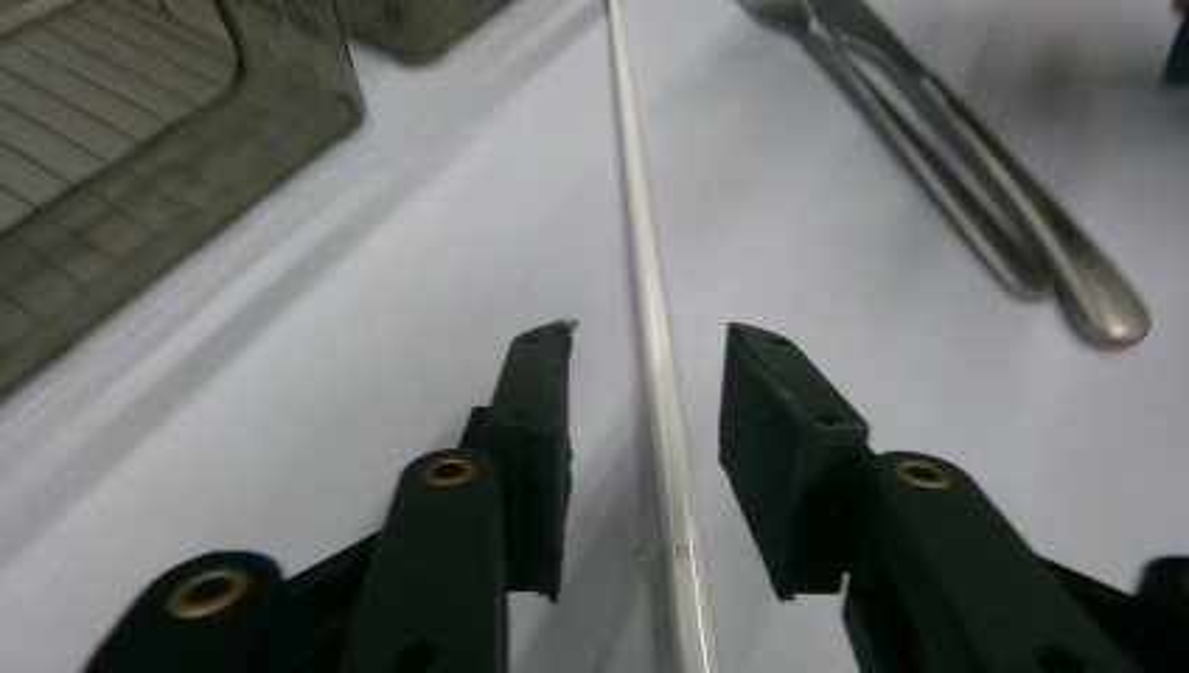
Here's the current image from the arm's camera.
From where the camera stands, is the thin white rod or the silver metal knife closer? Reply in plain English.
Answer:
The nearer one is the thin white rod.
